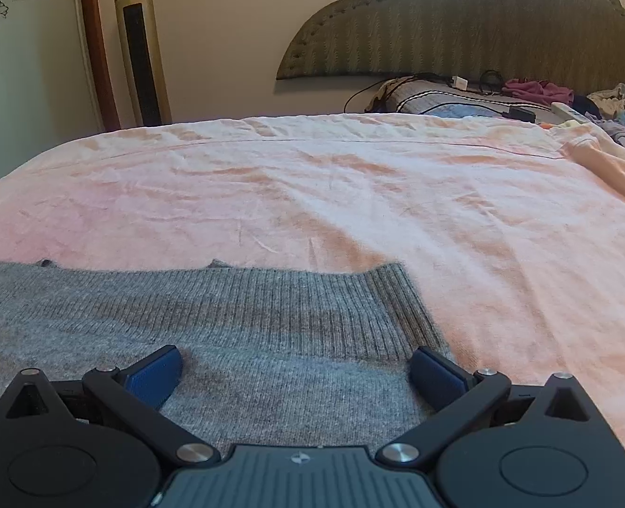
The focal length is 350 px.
1. distance camera the sweater at <233, 330>
approximately 15.5cm
2. Guess how far point <23, 245> is from the lens.
approximately 26.4cm
3. checking depth order, the tall tower fan at <141, 43> or the pink sheet at <351, 189> nearer the camera?
the pink sheet
